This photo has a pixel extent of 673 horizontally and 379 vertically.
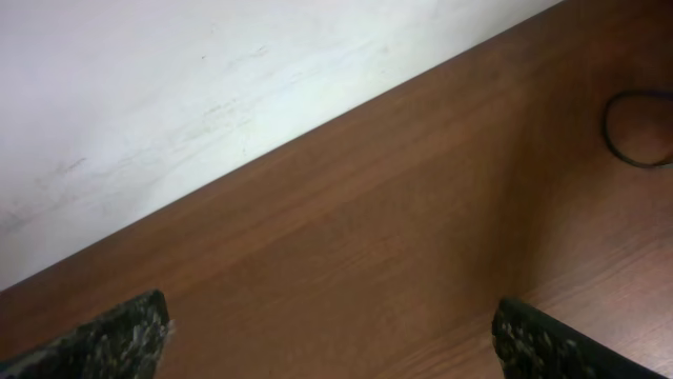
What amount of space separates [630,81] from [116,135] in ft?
2.57

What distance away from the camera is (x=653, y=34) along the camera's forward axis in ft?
1.94

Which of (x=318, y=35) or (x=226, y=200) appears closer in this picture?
(x=318, y=35)

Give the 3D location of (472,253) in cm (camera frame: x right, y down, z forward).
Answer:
(19.4, 9.0, 48.6)

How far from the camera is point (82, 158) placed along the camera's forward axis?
42.7cm

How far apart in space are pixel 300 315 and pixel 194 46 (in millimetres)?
370

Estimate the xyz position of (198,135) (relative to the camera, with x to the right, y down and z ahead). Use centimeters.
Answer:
(-20.0, -7.9, 49.0)

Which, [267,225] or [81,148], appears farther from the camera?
[267,225]

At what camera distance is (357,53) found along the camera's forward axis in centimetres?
50.5

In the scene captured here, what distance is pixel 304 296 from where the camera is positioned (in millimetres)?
494

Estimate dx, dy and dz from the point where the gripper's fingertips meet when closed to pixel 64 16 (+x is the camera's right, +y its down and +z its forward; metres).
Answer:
(-0.240, -0.188, 0.204)

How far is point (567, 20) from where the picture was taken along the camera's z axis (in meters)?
0.63

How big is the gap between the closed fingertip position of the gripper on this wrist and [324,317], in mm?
411

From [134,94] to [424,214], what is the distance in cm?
41.5

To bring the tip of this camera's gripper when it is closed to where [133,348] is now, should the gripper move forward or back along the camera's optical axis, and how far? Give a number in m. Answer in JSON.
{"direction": "back", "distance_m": 0.017}

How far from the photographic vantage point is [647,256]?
453mm

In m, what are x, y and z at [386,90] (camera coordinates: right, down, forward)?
(0.089, -0.180, 0.614)

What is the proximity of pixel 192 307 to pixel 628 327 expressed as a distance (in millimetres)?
588

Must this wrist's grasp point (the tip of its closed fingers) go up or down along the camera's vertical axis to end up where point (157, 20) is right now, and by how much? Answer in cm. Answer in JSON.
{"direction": "up", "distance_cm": 20.3}

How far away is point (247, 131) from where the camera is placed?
531 millimetres

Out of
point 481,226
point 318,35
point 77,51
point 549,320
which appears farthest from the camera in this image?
point 481,226

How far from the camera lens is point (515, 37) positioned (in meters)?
0.63

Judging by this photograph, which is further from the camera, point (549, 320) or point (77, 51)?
point (77, 51)

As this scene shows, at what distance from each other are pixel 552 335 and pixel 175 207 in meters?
0.60

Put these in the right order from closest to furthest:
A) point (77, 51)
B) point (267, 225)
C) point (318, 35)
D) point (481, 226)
point (77, 51) → point (318, 35) → point (481, 226) → point (267, 225)

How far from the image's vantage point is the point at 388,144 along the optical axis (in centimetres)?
57.4

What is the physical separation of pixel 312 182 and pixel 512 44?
447 mm
